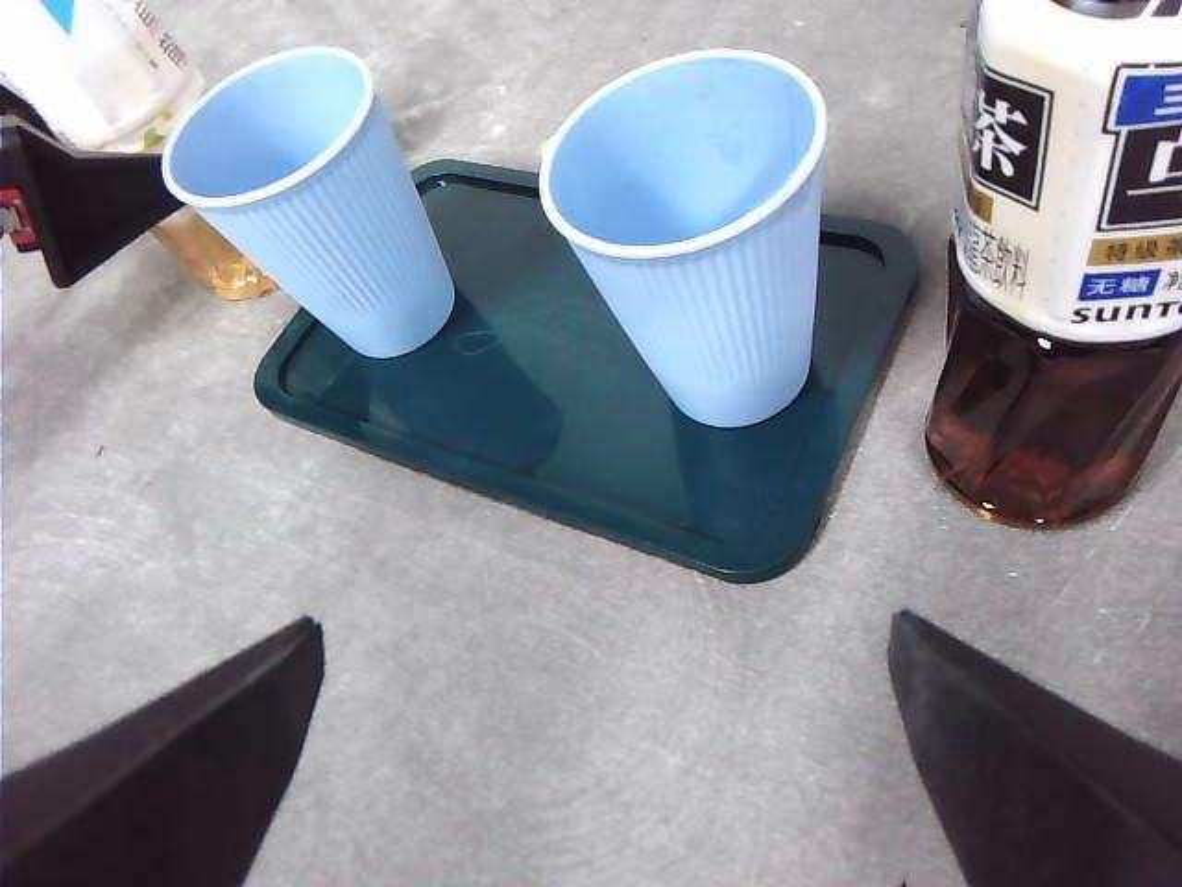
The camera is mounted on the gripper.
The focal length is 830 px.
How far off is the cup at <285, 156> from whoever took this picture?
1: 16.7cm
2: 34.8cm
2
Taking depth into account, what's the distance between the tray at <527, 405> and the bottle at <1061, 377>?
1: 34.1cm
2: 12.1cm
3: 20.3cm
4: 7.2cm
3
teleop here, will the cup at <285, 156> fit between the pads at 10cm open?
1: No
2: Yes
2
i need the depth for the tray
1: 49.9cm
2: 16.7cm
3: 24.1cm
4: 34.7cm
4
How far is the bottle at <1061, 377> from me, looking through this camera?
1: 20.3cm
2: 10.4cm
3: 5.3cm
1
